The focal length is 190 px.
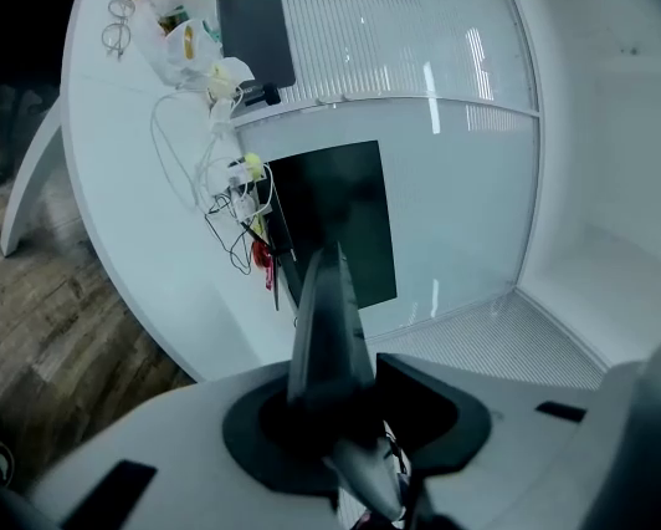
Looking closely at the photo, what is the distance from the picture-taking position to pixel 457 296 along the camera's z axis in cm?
110.9

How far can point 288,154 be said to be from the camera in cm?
65.3

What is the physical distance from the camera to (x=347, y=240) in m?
0.648

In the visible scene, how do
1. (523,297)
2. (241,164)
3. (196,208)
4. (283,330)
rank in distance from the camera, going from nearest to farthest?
(196,208) < (241,164) < (283,330) < (523,297)

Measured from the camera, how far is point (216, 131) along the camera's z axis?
41.1 centimetres

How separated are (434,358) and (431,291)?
0.415 metres

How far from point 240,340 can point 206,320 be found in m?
0.116

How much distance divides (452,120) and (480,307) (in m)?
1.276

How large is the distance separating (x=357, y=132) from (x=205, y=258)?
0.673m

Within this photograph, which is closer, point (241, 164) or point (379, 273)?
point (241, 164)

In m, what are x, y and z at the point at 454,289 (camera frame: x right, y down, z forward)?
(0.805, 0.163, 1.070)

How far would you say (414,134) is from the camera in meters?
0.645

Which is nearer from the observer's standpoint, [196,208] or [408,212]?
[196,208]

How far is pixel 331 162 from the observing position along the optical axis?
1.769 feet

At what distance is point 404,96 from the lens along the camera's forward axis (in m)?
0.557

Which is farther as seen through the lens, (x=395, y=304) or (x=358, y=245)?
(x=395, y=304)

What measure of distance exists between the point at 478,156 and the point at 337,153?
29.86 inches

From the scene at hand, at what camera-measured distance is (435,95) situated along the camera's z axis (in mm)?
553

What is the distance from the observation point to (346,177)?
1.844 ft

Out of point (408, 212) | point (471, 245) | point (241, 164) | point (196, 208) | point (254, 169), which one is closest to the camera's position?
point (196, 208)

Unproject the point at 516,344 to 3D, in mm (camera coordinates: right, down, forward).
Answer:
(1184, 527, 825)

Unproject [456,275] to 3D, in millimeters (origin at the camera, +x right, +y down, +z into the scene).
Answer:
(783, 69, 1017)

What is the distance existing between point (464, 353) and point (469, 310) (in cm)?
38.9
